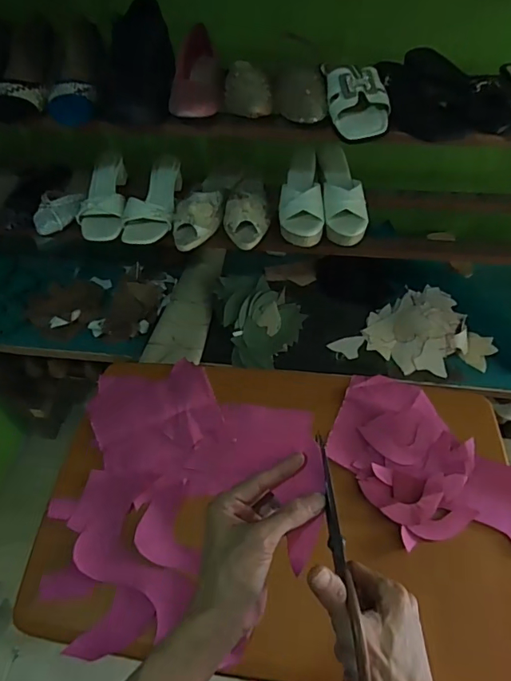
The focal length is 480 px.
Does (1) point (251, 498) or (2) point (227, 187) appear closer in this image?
(1) point (251, 498)

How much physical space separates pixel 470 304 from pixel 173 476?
29.42 inches

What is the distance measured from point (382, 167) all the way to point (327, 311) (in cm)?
41.1

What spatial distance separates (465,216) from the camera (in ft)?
3.930

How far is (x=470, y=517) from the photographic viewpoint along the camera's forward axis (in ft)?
2.430

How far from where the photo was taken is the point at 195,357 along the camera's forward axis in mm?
1018

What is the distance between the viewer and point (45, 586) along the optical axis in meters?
0.704

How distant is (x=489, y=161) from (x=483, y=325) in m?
0.398

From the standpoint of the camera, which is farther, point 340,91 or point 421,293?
point 421,293

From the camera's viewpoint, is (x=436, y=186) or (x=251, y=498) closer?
(x=251, y=498)

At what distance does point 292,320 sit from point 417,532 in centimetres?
51.6

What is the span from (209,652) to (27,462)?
1341mm

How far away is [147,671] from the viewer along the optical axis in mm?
352

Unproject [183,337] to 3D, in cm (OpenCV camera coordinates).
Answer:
(-15.4, -0.6, 101.7)

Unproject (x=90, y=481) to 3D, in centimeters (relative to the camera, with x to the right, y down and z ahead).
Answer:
(-27.0, 23.1, 78.0)

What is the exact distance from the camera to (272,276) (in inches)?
47.40

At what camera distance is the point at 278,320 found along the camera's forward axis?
1071 mm

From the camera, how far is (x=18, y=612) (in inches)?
26.99

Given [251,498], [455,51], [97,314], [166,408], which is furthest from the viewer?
[97,314]

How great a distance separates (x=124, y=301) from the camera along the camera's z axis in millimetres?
1095

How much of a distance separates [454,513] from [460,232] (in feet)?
2.473

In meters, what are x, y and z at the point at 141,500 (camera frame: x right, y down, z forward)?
(-0.183, 0.258, 0.768)

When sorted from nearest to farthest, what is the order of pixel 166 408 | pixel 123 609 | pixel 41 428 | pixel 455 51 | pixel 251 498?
pixel 251 498
pixel 123 609
pixel 166 408
pixel 455 51
pixel 41 428
